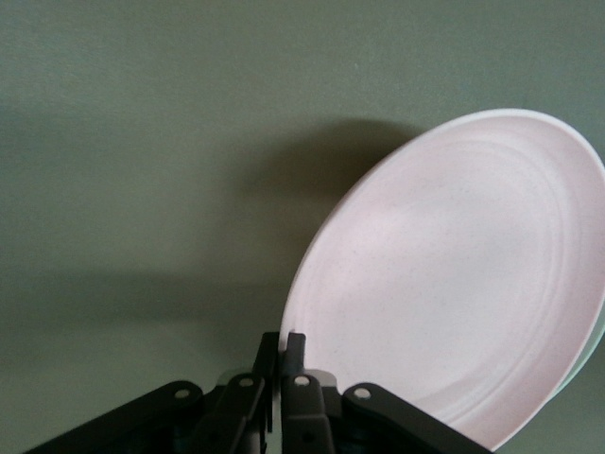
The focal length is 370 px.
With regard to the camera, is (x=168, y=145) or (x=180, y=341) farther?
(x=180, y=341)

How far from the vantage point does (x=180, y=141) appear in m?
0.183

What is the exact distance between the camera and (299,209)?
205 mm

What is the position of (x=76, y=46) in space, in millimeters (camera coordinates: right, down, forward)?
(-103, -83, 163)

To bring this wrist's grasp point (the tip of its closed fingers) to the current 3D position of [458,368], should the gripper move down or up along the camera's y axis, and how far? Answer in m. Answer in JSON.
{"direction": "down", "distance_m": 0.021}

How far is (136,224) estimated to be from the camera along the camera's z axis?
190mm

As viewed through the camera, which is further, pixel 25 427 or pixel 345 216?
pixel 25 427

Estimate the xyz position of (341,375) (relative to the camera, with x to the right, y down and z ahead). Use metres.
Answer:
(0.019, 0.075, 0.190)

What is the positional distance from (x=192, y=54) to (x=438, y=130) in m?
0.119

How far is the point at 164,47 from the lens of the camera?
17.0 centimetres

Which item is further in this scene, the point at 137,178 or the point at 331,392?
the point at 137,178

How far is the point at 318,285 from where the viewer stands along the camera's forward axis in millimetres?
172

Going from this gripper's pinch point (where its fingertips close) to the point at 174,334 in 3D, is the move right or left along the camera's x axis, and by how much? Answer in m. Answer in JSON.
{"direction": "left", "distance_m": 0.066}

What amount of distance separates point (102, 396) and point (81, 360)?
0.027 meters

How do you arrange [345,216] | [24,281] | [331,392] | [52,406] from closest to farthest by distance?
[331,392], [345,216], [24,281], [52,406]

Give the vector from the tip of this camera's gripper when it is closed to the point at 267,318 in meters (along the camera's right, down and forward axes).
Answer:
(-0.012, -0.010, 0.055)

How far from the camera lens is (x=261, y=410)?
0.366 feet

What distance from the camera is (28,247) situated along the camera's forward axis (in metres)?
0.182

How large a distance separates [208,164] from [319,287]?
0.278 ft

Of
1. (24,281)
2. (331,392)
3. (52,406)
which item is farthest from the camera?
(52,406)

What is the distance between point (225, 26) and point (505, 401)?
0.262 meters

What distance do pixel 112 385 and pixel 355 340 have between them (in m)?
0.144

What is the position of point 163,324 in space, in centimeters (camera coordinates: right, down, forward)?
(-8.1, 5.3, 20.8)

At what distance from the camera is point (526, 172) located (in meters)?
0.185

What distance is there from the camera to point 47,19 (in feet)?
0.520

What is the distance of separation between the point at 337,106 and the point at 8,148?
0.159 m

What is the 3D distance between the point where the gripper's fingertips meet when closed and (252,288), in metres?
0.060
